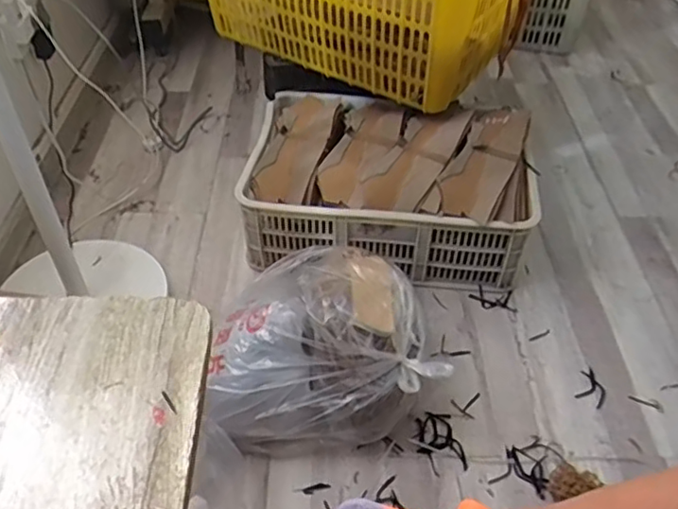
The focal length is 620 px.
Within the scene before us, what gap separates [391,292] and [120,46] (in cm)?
170.7

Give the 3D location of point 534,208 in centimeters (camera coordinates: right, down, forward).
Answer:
(39.7, -9.3, 125.7)

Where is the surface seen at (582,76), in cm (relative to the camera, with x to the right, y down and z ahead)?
(78.4, -57.3, 199.3)

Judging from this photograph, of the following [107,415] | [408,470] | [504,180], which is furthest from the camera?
[504,180]

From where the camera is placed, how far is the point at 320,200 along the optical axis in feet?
4.18

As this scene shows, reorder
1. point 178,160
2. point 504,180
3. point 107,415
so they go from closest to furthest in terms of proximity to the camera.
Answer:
point 107,415 → point 504,180 → point 178,160

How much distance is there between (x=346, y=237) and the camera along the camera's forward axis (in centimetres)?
129.4

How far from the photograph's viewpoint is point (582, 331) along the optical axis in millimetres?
1283

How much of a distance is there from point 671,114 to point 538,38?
0.50 meters

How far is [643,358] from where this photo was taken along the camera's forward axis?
124.1cm

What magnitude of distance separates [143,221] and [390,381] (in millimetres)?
847

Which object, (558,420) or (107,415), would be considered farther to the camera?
(558,420)

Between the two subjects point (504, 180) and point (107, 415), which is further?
point (504, 180)

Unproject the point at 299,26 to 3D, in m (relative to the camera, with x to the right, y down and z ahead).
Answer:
(-0.091, -0.524, 1.422)

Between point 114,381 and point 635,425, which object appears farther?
point 635,425

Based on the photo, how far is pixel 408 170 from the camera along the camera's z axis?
4.176 ft

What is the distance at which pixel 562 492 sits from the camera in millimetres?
1013

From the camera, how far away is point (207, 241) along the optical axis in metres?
1.49

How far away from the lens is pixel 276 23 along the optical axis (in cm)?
145.9

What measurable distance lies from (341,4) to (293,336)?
731 millimetres

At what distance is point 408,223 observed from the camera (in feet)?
4.07

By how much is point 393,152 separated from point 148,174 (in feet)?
2.38

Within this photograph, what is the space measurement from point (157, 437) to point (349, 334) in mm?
453
